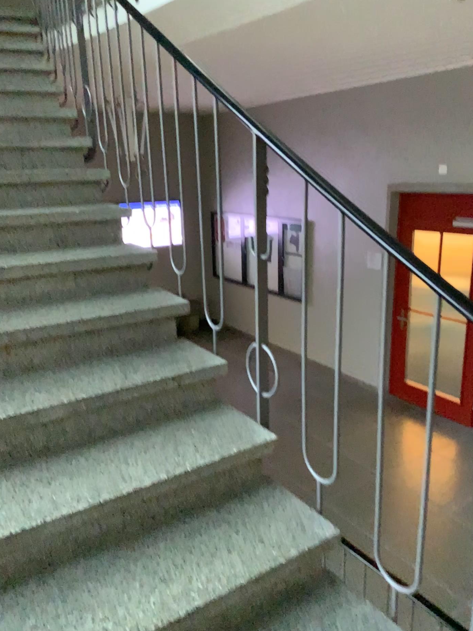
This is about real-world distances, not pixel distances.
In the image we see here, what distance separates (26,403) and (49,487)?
29 centimetres

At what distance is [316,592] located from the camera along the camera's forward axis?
152 cm

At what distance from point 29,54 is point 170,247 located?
2.25 m

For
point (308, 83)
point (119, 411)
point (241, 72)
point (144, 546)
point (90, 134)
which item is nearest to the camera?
point (144, 546)

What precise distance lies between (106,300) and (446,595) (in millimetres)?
3048

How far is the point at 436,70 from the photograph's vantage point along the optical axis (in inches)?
180

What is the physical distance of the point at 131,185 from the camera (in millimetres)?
2514

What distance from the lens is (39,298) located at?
2127mm

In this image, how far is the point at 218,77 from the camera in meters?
4.43

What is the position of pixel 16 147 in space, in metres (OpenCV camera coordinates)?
(-1.17, -0.90, 2.90)

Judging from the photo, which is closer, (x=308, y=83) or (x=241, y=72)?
(x=241, y=72)

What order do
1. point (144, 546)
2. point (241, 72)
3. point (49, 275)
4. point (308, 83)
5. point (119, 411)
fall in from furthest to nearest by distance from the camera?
1. point (308, 83)
2. point (241, 72)
3. point (49, 275)
4. point (119, 411)
5. point (144, 546)

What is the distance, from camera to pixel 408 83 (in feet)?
15.8

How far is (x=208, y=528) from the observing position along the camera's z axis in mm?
1560

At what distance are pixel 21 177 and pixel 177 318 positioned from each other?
45.6 inches

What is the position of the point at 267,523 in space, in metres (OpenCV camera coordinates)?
(0.09, 0.60, 1.57)

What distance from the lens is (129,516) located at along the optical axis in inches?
58.4

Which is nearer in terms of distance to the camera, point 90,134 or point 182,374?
point 182,374

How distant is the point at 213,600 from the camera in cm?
130

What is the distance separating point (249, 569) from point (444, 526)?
333 cm

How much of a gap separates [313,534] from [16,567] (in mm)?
769

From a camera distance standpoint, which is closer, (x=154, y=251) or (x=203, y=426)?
(x=203, y=426)

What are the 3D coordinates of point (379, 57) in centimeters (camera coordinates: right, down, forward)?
(107, -192, 405)
